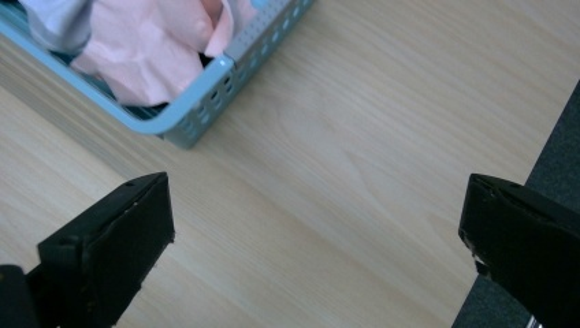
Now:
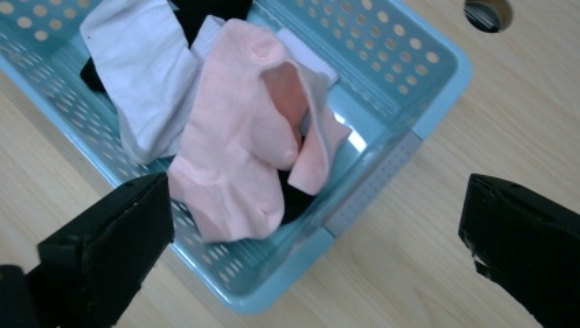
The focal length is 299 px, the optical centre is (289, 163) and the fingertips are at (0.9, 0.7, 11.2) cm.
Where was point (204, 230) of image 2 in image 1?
[119, 94]
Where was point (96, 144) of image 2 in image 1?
out of view
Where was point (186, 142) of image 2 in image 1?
[98, 23]
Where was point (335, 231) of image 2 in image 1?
[234, 54]
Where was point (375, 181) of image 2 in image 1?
[268, 8]
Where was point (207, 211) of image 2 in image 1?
[123, 80]
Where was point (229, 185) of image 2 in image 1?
[146, 61]
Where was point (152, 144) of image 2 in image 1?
[64, 28]
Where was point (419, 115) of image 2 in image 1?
out of view
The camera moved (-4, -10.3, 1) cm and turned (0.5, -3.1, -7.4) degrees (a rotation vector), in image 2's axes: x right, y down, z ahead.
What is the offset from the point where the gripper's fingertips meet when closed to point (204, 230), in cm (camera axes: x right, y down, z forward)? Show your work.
Match in image 1: (119, 94)
Lens distortion: small
Corrected for the turn = (119, 94) rotated by (-0.5, 3.1, 7.4) degrees = (150, 79)
Parallax in y = 79 − 230 = -151 px
Pixels from centre = 79 − 163 = -84 px
Depth = (focal length × move down − pixels from centre × move ahead) / parallax = (299 × (-10.3) − (-84) × 1) / (-151) = (-3079.7 − (-84)) / (-151) = -2995.7 / (-151) = 19.8 cm
Right of the camera = (x − centre x) × depth / focal length = (204 − 289) × 19.8 / 299 = -5.6 cm
Down from the camera = (y − centre y) × depth / focal length = (230 − 163) × 19.8 / 299 = 4.4 cm
From the fingertips = (right, down, depth) − fingertips = (-5.6, 4.4, 19.8) − (0.9, 0.7, 11.2) = (-6.5, 3.7, 8.6) cm
Is that point where the fingertips would close? no
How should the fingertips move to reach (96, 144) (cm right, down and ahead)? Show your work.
Match in image 1: out of view, so can't triangulate
Estimated depth ≈ 18.4 cm
Right of the camera = (x − centre x) × depth / focal length = (96 − 289) × 18.4 / 299 = -11.9 cm
Down from the camera = (y − centre y) × depth / focal length = (144 − 163) × 18.4 / 299 = -1.2 cm
From the fingertips = (right, down, depth) − fingertips = (-11.9, -1.2, 18.4) − (0.9, 0.7, 11.2) = (-12.8, -1.9, 7.2) cm
Is that point where the fingertips would close? no
